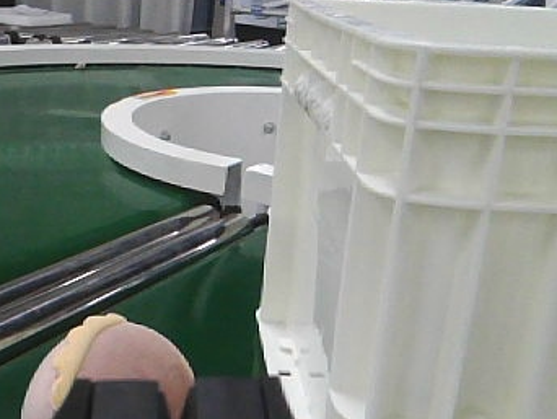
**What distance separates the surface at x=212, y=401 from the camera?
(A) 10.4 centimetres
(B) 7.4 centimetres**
(A)

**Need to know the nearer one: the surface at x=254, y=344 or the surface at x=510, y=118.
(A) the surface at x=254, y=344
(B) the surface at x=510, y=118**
(B)

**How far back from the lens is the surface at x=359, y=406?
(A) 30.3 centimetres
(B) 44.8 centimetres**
(A)

